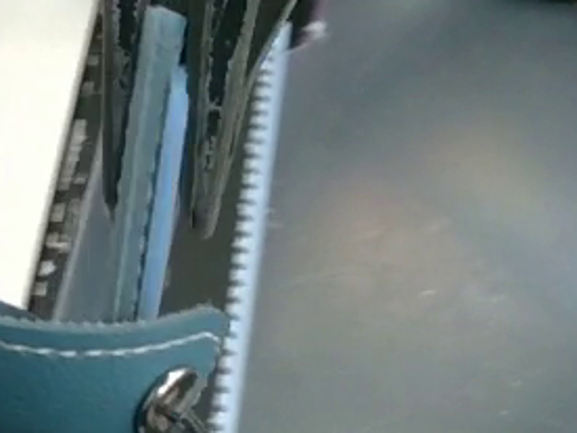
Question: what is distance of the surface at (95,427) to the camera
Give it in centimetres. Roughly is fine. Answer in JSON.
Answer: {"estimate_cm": 10}

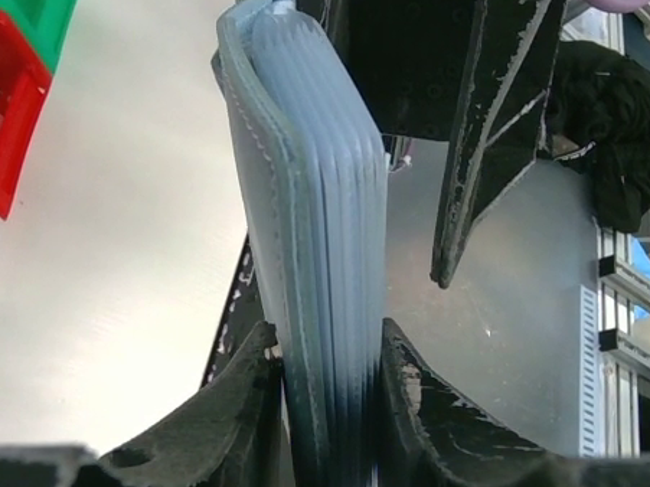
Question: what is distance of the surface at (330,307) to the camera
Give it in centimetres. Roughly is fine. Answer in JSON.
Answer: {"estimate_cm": 10}

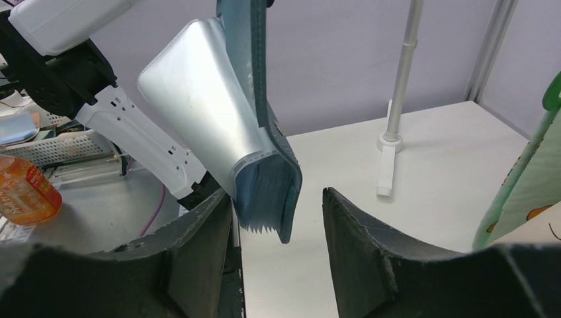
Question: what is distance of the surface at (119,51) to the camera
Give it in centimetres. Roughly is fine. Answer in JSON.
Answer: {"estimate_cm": 63}

